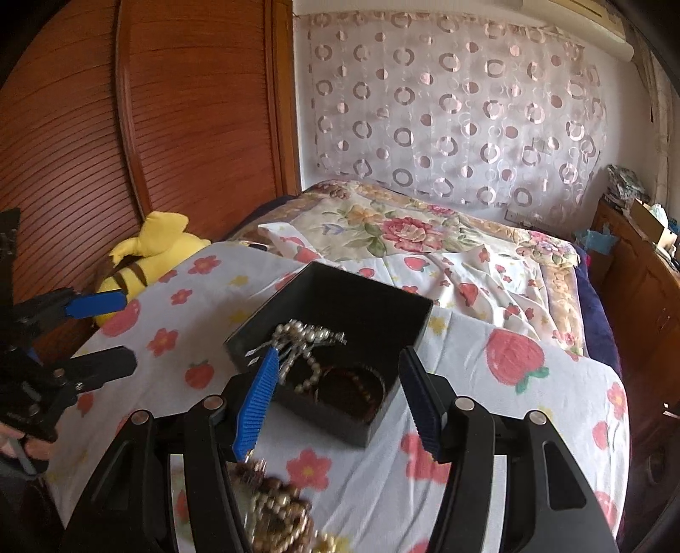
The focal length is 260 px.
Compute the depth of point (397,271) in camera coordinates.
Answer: 31.1 inches
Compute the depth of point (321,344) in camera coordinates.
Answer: 8.6 inches
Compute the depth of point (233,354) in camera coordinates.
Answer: 7.2 inches
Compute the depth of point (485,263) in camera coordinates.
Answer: 30.7 inches
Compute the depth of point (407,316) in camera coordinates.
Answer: 8.9 inches
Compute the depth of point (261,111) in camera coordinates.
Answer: 37.2 inches
